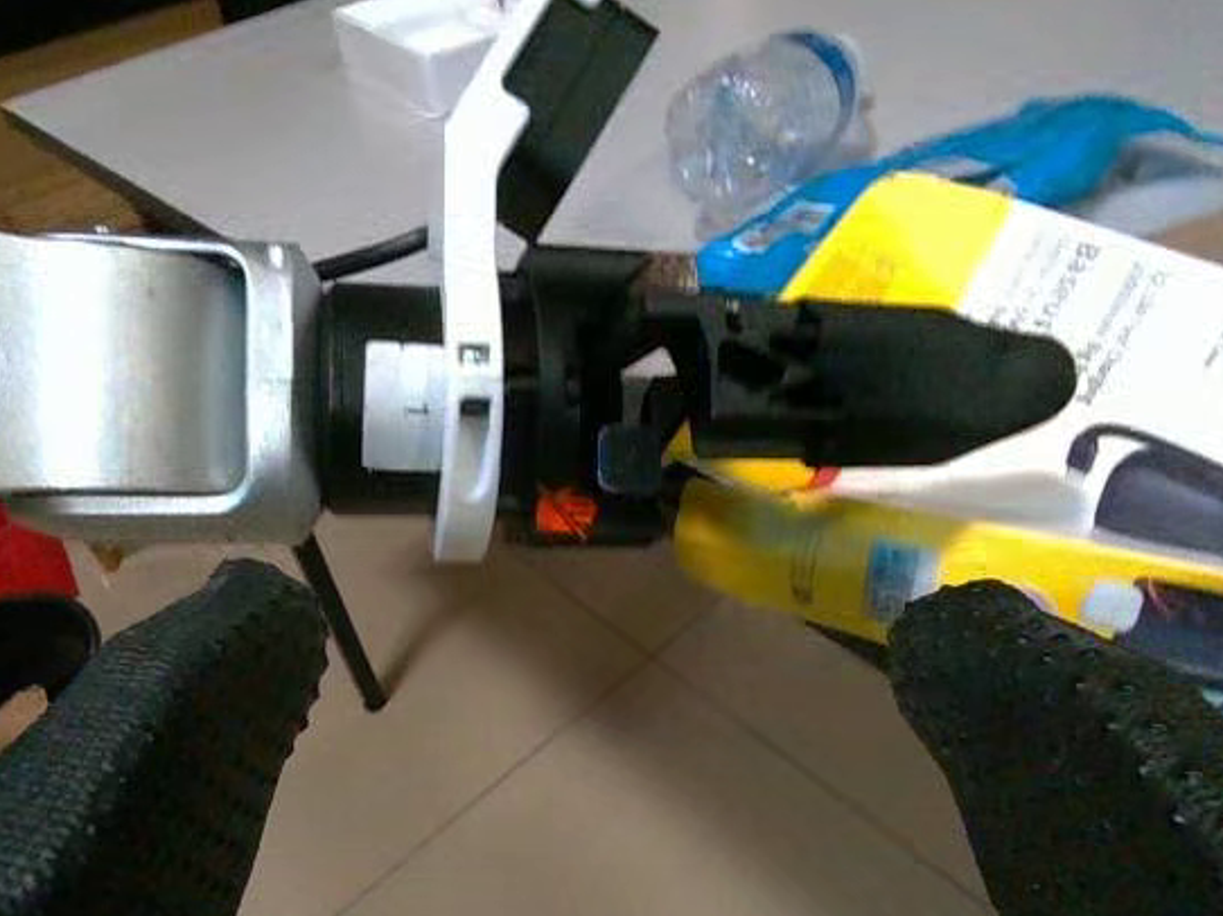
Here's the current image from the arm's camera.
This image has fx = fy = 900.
[request] gripper aperture needed for the bottle?
[reply] 5.0 centimetres
[request] Estimate the camera's range to the bottle.
[reply] 31.1 centimetres
[request] Q: distance between the package @ (1127,511) and the blue packet @ (1045,154)?
[reply] 17.1 centimetres
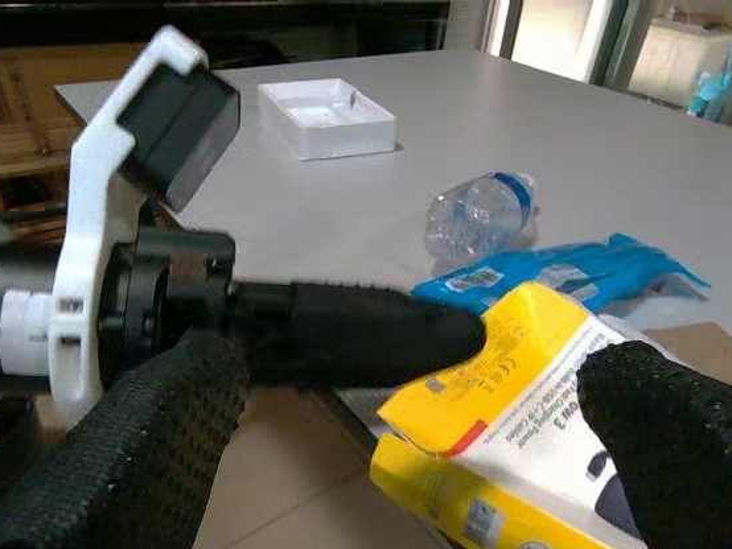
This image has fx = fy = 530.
[request] Estimate the camera's range to the package @ (502,465).
[reply] 20.6 centimetres
[request] Q: distance between the blue packet @ (599,273) and the bottle @ (478,218)?
[reply] 8.1 centimetres
